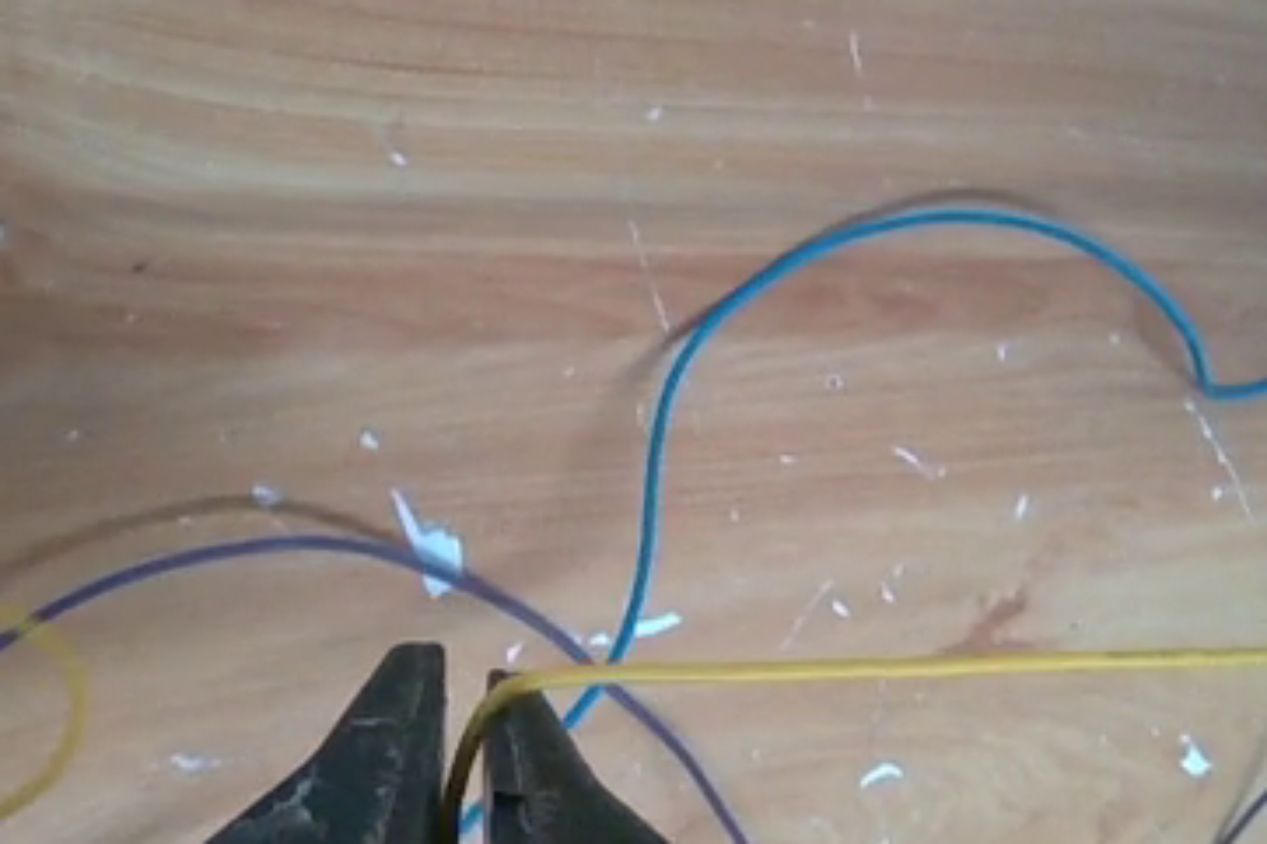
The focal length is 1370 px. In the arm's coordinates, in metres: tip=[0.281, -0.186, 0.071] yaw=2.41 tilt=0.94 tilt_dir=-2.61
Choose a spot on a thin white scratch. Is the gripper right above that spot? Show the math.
Thin white scratch: at (1216, 443)
Spot straight below the gripper: (308, 645)
Gap right in the picture ≈ 0.194 m
Gap up in the picture ≈ 0.038 m
Picture right, in the arm's axes = (cos(yaw), sin(yaw)) = (cos(2.41), sin(2.41)) = (-0.744, 0.668)
Picture up, in the arm's axes = (-sin(yaw), cos(yaw)) = (-0.668, -0.744)
Move = gap right × picture right + gap up × picture up = 0.194 × (-0.744, 0.668) + 0.038 × (-0.668, -0.744) = (-0.170, 0.101) m
Target = tip + move = (0.281, -0.186) + (-0.170, 0.101) = (0.111, -0.085) m
Distance to move = √((-0.170)² + 0.101²) = 0.198 m
Lined up (within 0.02 m)? 0.198 ≥ 0.02, so no
